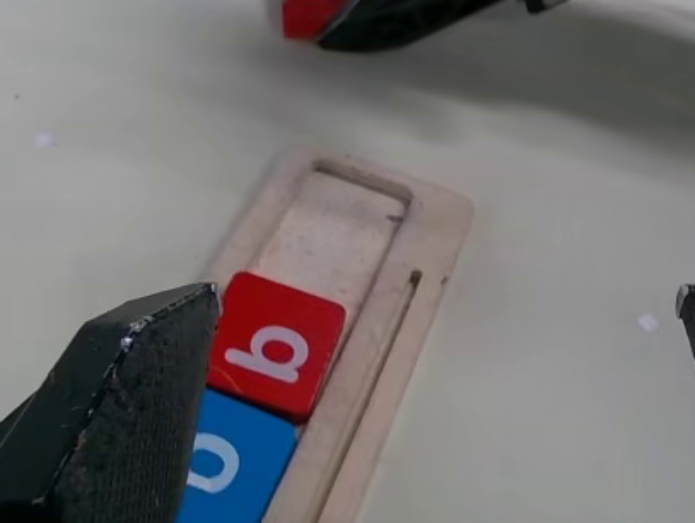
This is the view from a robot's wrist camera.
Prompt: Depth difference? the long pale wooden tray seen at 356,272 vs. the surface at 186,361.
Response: Roughly 91 mm

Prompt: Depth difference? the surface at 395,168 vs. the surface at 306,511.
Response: Roughly 53 mm

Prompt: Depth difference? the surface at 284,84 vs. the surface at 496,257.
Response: Roughly 32 mm

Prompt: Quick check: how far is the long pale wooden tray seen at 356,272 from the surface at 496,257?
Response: Roughly 40 mm

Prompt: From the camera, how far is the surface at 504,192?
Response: Roughly 200 mm

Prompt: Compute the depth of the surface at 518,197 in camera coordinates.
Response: Roughly 200 mm

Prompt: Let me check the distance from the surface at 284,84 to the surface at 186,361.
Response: Roughly 148 mm

